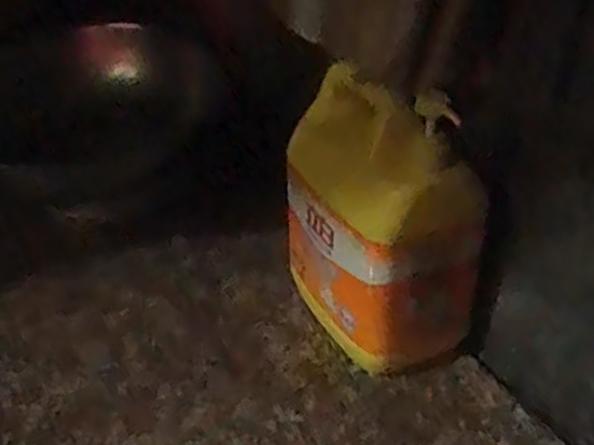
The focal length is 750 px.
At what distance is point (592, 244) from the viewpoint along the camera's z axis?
2.183 feet

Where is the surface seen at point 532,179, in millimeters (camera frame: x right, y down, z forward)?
(213, -39, 699)

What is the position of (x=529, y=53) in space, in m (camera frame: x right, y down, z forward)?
(0.202, -0.147, 0.669)

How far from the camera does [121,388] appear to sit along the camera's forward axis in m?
0.773

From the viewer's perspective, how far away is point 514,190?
71.5 centimetres

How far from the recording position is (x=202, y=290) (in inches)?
35.03

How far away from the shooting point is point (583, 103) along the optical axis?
64.8 cm

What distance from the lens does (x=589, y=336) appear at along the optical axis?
0.688 meters

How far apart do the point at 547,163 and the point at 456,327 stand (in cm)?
19.2

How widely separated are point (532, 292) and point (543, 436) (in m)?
0.134

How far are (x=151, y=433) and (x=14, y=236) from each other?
0.450 m

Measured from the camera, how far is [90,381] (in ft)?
2.571

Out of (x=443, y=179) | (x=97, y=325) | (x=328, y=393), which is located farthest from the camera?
(x=97, y=325)

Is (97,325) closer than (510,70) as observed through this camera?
No

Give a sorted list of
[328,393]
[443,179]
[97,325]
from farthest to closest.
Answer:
[97,325] > [328,393] > [443,179]

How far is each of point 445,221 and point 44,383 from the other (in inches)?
17.73

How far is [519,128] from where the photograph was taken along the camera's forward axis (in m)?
0.698

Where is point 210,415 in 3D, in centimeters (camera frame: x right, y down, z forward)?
(-8.5, 19.1, 74.1)

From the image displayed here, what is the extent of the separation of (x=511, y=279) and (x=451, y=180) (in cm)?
14.5

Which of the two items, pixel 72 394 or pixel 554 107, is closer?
pixel 554 107

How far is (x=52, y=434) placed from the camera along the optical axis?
2.391 ft

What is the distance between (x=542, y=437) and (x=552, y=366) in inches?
2.62
